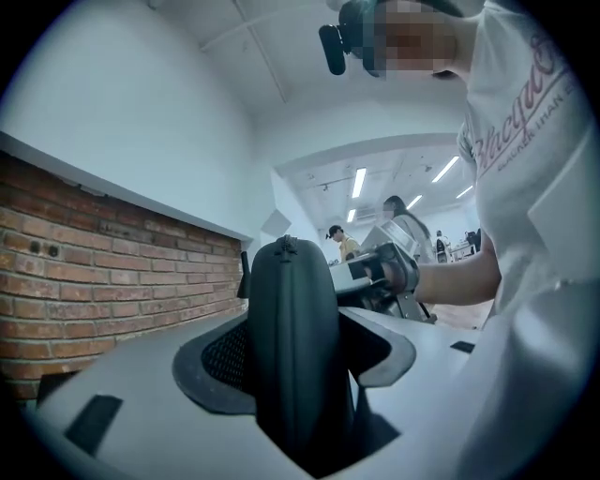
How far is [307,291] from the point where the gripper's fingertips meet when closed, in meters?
0.032

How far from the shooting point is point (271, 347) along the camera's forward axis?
0.072 m

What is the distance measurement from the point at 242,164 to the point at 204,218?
0.769 meters

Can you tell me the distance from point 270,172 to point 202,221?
0.805 meters

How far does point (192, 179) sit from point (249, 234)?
0.581 m

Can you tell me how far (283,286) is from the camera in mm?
84

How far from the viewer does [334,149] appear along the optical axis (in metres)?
1.093

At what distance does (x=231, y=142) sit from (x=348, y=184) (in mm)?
1998

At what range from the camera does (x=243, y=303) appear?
3.209ft

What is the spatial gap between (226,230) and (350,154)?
4.032 ft

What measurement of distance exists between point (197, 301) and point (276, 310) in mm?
799

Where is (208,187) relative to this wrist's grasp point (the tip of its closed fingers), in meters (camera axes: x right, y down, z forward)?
(-0.535, -0.354, 0.613)

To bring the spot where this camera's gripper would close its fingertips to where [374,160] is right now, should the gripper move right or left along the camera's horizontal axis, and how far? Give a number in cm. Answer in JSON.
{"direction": "right", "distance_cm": 114.1}

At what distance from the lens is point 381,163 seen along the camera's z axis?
1.881 metres

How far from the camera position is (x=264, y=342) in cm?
7.5

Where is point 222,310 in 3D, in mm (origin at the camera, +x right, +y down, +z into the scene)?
(-473, 455, 764)

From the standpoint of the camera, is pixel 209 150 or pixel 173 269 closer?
pixel 173 269

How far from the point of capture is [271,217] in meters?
1.154

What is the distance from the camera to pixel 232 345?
0.071 m

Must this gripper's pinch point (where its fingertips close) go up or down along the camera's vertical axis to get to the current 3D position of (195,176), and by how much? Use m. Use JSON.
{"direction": "up", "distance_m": 0.385}

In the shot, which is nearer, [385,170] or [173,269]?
[173,269]

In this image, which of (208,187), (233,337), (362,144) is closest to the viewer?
(233,337)

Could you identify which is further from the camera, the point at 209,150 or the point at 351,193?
the point at 351,193

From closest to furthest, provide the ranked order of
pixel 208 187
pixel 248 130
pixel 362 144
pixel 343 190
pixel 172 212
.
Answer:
1. pixel 172 212
2. pixel 208 187
3. pixel 362 144
4. pixel 248 130
5. pixel 343 190

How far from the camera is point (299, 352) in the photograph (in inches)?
2.72

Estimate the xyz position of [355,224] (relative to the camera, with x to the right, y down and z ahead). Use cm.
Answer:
(154.7, -36.7, 364.3)

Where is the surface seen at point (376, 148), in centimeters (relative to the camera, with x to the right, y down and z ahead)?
(71.7, -82.5, 107.5)
